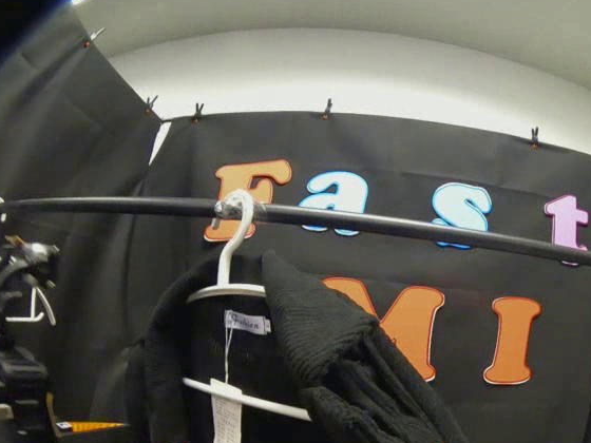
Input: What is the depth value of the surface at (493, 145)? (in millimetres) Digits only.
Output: 1194
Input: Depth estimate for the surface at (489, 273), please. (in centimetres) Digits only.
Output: 92.2
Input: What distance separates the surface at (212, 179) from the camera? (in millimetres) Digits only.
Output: 1337
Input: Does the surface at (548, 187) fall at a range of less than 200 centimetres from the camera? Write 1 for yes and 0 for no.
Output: 1
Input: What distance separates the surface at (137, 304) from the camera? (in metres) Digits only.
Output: 1.176
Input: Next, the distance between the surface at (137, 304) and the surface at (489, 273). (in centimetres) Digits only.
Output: 126.4
